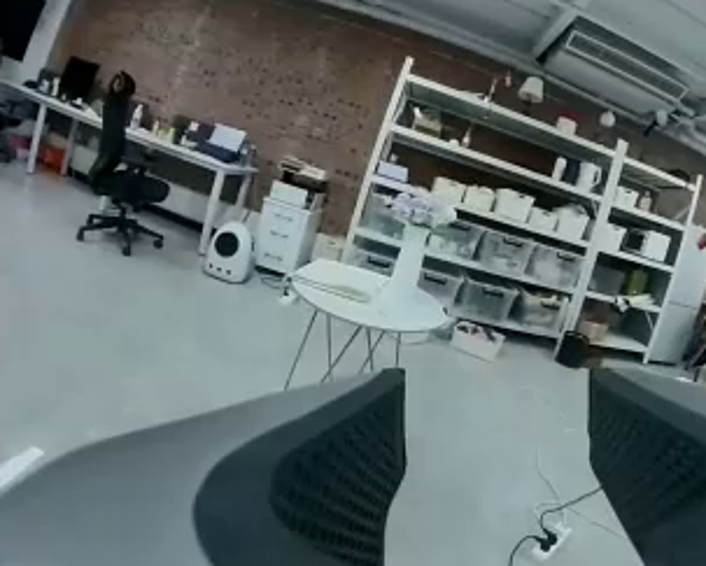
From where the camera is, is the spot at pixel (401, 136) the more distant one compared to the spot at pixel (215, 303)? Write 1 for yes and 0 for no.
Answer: 1
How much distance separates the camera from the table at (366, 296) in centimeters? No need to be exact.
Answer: 103 centimetres
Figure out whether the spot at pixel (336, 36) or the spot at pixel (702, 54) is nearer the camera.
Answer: the spot at pixel (702, 54)
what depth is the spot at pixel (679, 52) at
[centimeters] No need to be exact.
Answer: 157 centimetres
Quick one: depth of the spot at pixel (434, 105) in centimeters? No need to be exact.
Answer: 282 centimetres
